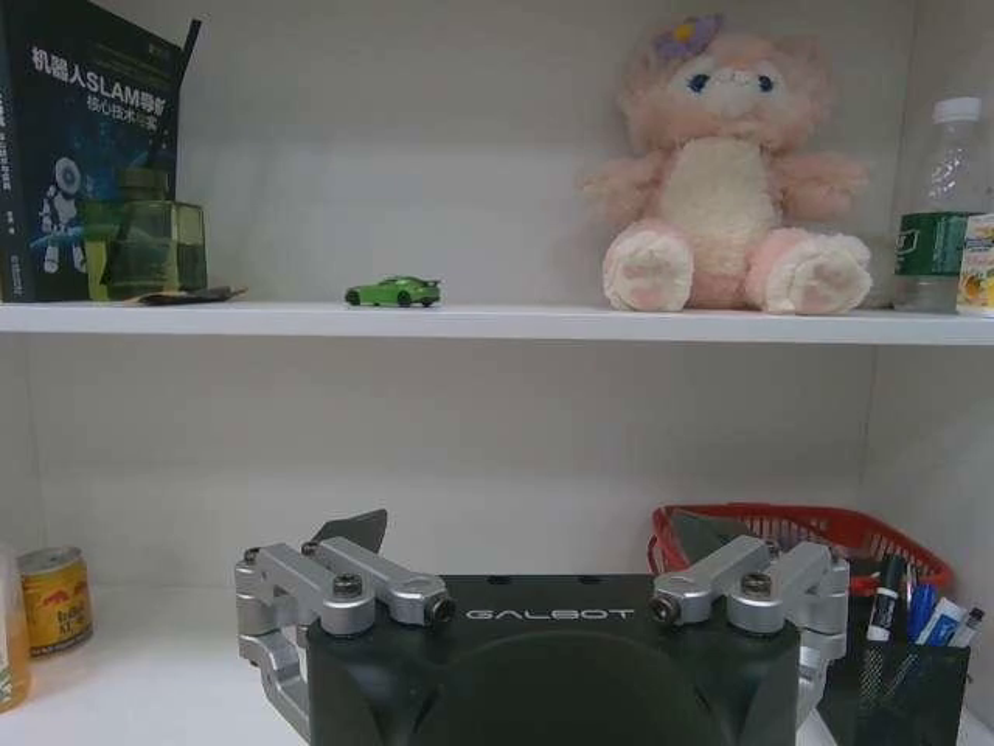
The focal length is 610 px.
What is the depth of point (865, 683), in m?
0.46
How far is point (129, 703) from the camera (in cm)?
53.4
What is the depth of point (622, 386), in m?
0.69
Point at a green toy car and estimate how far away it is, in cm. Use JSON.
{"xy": [396, 289], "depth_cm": 48.9}
